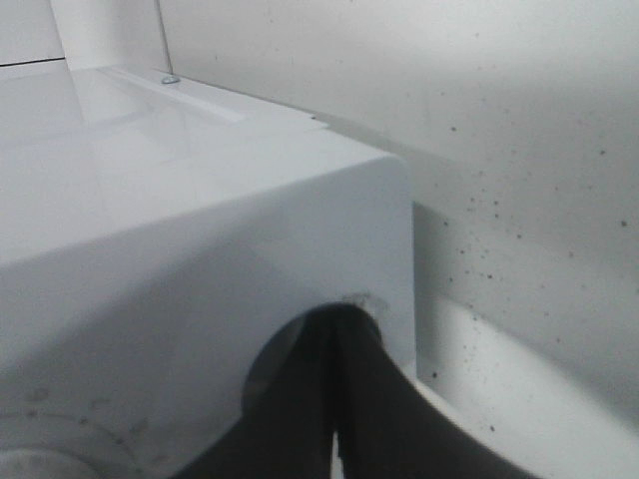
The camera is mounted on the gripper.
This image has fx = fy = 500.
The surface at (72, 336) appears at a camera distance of 8 cm.
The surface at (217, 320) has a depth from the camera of 9 cm.
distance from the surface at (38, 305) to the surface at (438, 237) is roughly 9 cm
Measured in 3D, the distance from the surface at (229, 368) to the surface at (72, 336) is 3 cm.
